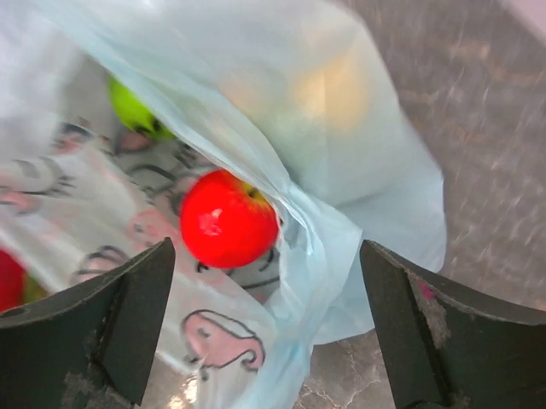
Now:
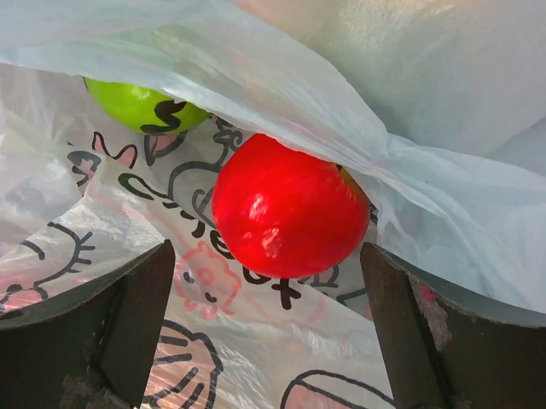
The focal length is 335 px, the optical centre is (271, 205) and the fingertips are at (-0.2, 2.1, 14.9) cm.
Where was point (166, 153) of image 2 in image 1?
[133, 152]
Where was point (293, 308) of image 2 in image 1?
[202, 273]
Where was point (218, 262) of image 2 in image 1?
[162, 224]
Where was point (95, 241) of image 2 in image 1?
[78, 183]
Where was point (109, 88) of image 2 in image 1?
[125, 91]
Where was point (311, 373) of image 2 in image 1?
[206, 311]
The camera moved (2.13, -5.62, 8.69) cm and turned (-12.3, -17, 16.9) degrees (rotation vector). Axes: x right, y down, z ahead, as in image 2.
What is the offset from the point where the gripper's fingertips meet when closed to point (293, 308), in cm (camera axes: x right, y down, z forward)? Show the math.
Match in image 1: (202, 273)
Lens distortion: small
Corrected for the turn = (202, 273) rotated by (12.3, 17, -16.9) degrees = (313, 202)
Parallax in y = 202 - 308 = -106 px
Pixels from centre = 202 - 205 = -3 px
Depth = (focal length * move down - pixels from centre * move ahead) / parallax = (335 * (-5.62) - (-3) * 8.69) / (-106) = (-1882.7 - (-26.07)) / (-106) = -1856.63 / (-106) = 17.5 cm
Right of the camera = (x - centre x) * depth / focal length = (293 - 271) * 17.5 / 335 = 1.1 cm
Down from the camera = (y - centre y) * depth / focal length = (308 - 205) * 17.5 / 335 = 5.4 cm
Offset = (right, down, depth) - fingertips = (1.1, 5.4, 17.5) - (-0.2, 2.1, 14.9) = (1.3, 3.3, 2.6) cm
Would closing now pinch that exact spot? no
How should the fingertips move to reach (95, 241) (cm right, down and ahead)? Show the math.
Match in image 1: (78, 183)
Lens distortion: small
Corrected for the turn = (78, 183) rotated by (12.3, 17, -16.9) degrees = (182, 155)
Parallax in x = 182 - 95 = 87 px
Pixels from centre = 182 - 271 = -89 px
Depth = (focal length * move right - pixels from centre * move ahead) / parallax = (335 * 2.13 - (-89) * 8.69) / 87 = (713.55 - (-773.41)) / 87 = 1486.96 / 87 = 17.1 cm
Right of the camera = (x - centre x) * depth / focal length = (95 - 271) * 17.1 / 335 = -9.0 cm
Down from the camera = (y - centre y) * depth / focal length = (241 - 205) * 17.1 / 335 = 1.8 cm
Offset = (right, down, depth) - fingertips = (-9.0, 1.8, 17.1) - (-0.2, 2.1, 14.9) = (-8.8, -0.3, 2.2) cm
Would closing now pinch that exact spot? no
